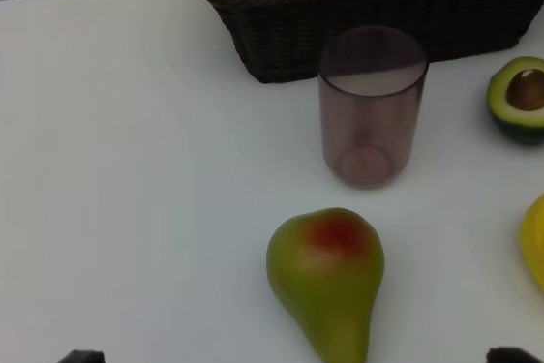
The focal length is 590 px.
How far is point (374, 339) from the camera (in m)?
0.367
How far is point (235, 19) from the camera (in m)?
0.432
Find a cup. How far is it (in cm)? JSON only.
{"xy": [371, 105], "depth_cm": 35.4}
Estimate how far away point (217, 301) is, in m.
0.387
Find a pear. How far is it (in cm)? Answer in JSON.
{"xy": [325, 281], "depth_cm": 33.3}
